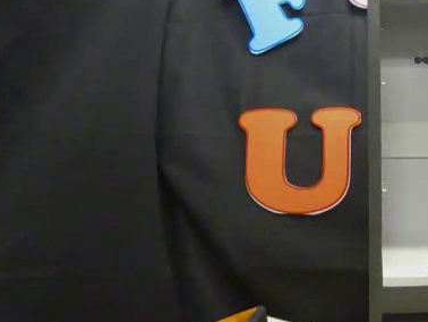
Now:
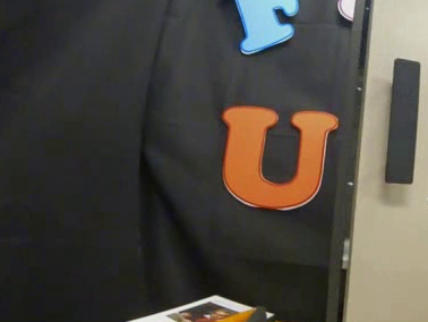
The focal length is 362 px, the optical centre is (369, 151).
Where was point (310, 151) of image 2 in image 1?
[335, 150]
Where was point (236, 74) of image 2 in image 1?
[247, 76]
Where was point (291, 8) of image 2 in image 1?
[297, 1]
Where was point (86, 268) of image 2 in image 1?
[115, 292]
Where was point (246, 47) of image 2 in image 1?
[254, 46]
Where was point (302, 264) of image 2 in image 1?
[340, 270]
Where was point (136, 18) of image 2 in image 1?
[135, 29]
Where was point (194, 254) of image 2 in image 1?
[226, 270]
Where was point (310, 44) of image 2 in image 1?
[322, 37]
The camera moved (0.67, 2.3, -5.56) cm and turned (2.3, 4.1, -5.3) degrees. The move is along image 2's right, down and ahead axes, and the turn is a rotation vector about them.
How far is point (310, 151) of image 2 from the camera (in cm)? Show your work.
Same point in image 1: (335, 150)
Lens distortion: small
Corrected for the turn = (335, 150) rotated by (-2.3, -4.1, 5.3) degrees = (308, 160)
Disparity in y = 160 - 151 = 9 px, too small to triangulate
Depth: about 88.0 cm
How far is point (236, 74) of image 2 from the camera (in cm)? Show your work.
Same point in image 1: (247, 76)
Lens distortion: too large to triangulate
Depth: about 92.8 cm
